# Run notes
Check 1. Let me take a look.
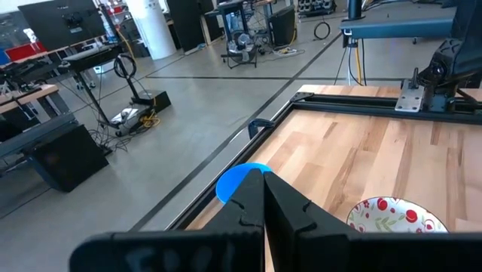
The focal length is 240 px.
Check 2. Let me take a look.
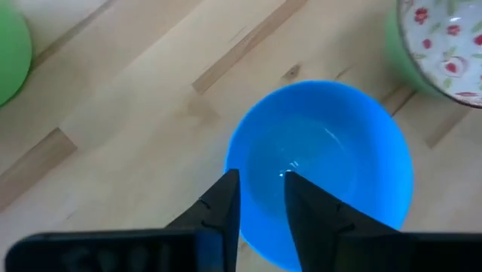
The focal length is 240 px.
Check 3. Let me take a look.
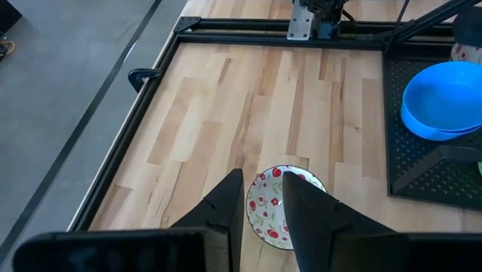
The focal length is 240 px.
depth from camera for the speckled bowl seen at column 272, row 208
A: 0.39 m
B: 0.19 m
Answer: A: 0.39 m
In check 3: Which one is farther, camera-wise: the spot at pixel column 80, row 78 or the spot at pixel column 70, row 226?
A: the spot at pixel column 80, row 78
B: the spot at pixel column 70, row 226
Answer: A: the spot at pixel column 80, row 78
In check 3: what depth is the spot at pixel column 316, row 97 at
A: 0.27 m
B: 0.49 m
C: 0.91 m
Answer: B: 0.49 m
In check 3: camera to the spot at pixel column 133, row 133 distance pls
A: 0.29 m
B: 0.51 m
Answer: B: 0.51 m
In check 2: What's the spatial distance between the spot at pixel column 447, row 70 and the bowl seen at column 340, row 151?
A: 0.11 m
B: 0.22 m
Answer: A: 0.11 m
